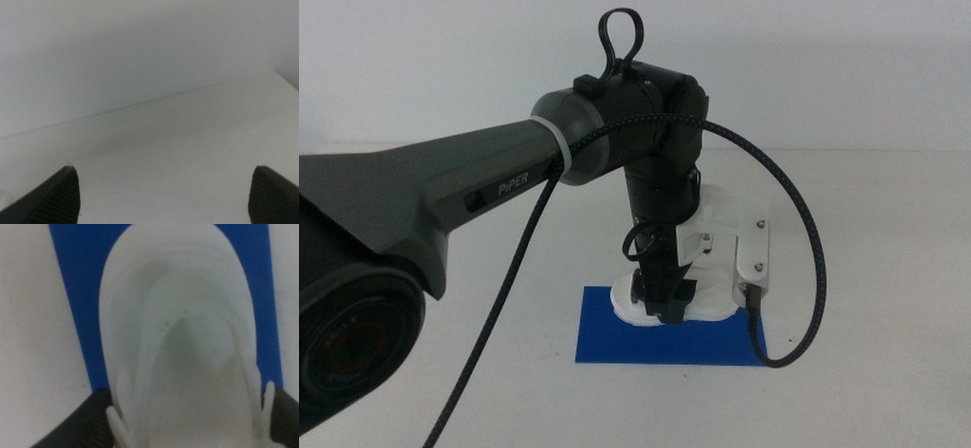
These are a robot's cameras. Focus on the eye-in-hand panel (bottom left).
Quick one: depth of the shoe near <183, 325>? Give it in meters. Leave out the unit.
0.139
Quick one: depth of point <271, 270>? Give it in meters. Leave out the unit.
0.142
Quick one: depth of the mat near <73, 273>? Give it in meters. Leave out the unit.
0.156
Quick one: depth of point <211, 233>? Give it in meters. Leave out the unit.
0.141
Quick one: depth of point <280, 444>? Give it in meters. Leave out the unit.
0.097
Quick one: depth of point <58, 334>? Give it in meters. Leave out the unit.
0.169
